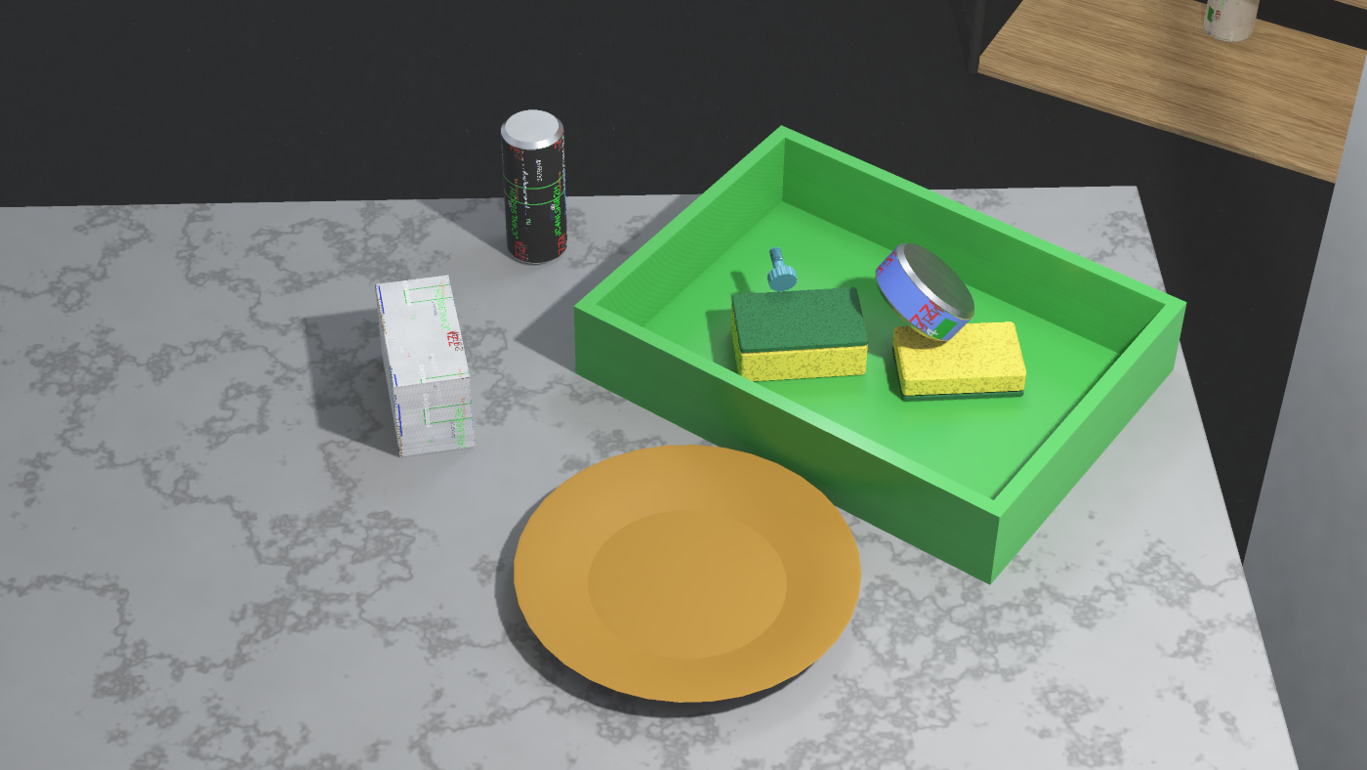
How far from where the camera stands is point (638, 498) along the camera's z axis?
1.921 meters

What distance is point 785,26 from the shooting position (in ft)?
11.953

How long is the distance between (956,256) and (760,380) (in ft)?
0.716

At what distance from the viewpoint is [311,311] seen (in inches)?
82.42

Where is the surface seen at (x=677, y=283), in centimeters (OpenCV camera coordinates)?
(-0.5, -8.7, 209.7)

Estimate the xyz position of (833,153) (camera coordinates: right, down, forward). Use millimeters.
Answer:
(131, -202, 2136)

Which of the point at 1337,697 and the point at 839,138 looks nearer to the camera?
the point at 1337,697

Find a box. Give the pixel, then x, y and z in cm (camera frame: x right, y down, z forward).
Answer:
[425,365], at (-20.4, -1.5, 192.9)

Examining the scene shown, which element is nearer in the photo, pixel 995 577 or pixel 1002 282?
pixel 995 577

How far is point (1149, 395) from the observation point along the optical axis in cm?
202.0

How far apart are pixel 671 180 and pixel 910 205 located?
4.240ft

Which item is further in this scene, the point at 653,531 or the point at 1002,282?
the point at 1002,282

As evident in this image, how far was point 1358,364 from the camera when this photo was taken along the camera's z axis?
2192 millimetres

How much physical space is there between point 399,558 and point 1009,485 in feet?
1.541

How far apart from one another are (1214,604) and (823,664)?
12.03 inches

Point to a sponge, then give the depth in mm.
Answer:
(799, 334), 2013 mm

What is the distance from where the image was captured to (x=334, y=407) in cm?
200.7

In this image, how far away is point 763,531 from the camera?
1.902 metres

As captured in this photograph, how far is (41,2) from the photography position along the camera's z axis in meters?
3.675
